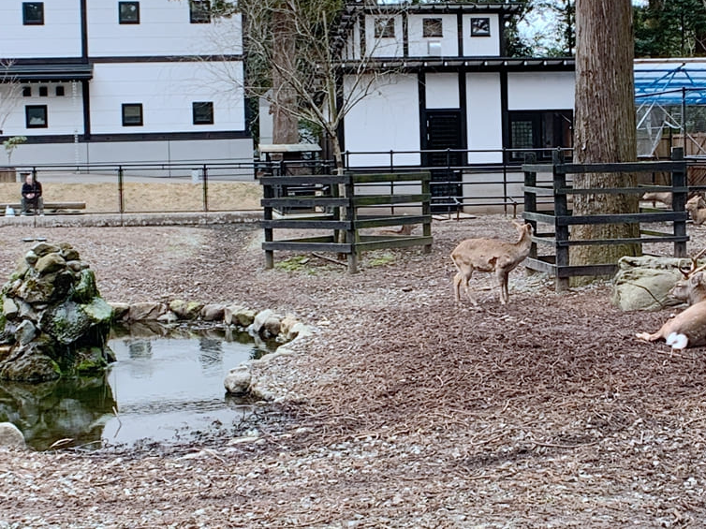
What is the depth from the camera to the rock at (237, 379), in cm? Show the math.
Opposite edges: (241, 363), (241, 395)
True span across the view ≈ 28.7 cm
Apparent span = 395 - 363 = 32 px
Focal length ≈ 970 px
Distance = focal length · true span / apparent span = 970 · 28.7 / 32 = 870.0 cm
